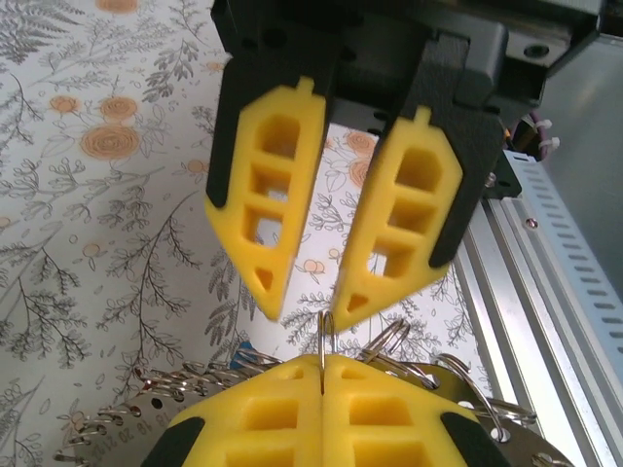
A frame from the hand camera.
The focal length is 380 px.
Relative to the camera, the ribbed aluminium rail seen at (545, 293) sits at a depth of 10.9 inches.
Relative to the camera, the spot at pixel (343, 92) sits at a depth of 4.9 inches.
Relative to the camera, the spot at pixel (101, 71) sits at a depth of 12.8 inches.
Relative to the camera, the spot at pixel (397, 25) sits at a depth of 3.5 inches.
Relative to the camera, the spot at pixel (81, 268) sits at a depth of 8.5 inches.
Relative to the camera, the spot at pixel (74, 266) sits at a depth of 8.5 inches.
